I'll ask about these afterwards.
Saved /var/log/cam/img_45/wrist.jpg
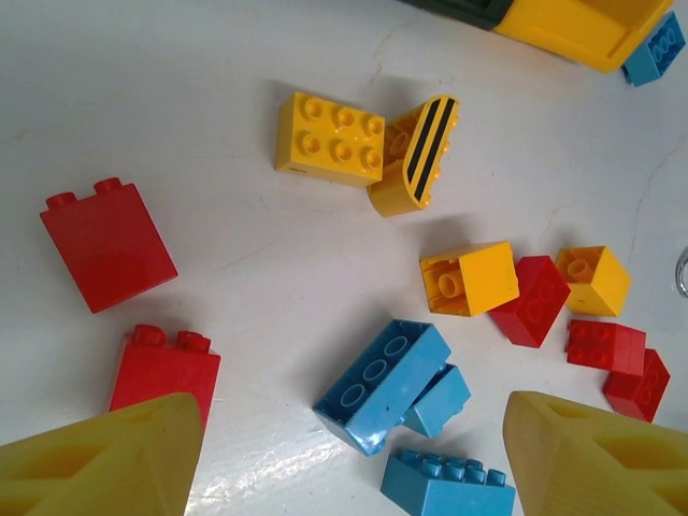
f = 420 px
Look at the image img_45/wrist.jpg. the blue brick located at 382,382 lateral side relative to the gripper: right
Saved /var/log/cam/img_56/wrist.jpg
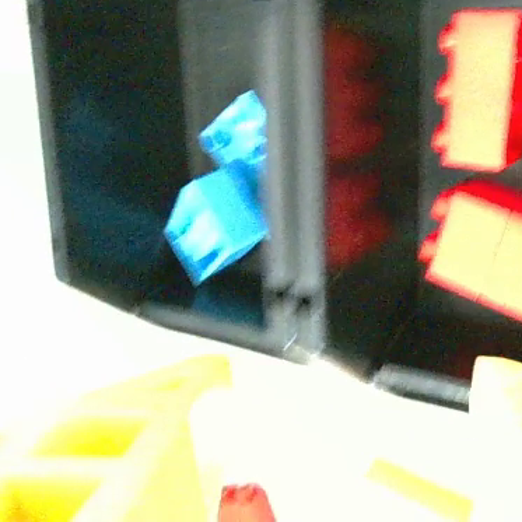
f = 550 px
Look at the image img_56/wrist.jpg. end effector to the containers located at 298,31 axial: 8.3 centimeters
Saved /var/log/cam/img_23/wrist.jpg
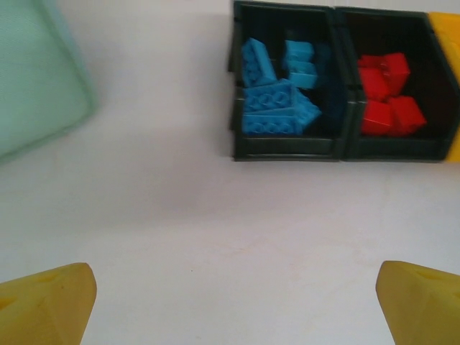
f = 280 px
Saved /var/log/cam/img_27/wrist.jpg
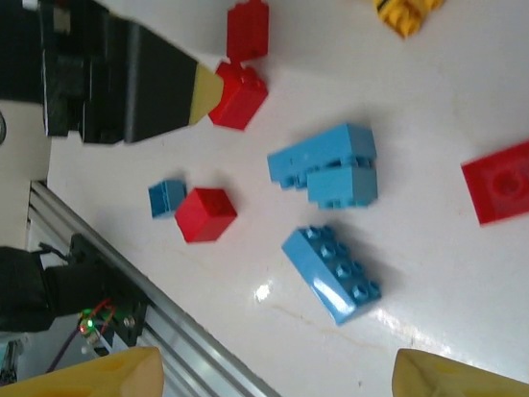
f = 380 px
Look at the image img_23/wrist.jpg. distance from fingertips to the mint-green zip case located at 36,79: 25.6 centimeters
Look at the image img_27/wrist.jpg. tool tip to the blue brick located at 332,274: 13.6 centimeters
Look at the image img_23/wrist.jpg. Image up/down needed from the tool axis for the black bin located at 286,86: up
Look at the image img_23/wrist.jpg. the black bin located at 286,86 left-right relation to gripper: right
